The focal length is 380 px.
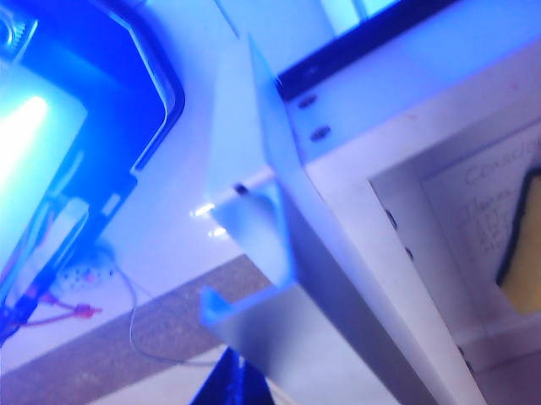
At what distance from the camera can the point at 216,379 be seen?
84 millimetres

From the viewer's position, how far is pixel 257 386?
8.2cm
